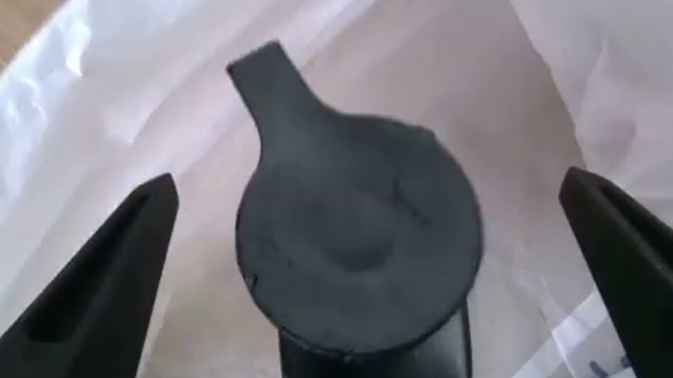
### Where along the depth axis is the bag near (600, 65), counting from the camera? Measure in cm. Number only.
16.9

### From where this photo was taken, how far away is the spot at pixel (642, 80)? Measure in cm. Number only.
15.7

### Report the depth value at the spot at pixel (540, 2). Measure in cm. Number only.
16.4

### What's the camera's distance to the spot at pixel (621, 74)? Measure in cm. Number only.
16.3

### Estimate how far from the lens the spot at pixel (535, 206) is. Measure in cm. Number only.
18.5

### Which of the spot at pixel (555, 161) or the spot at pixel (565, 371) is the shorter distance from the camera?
spot at pixel (565, 371)

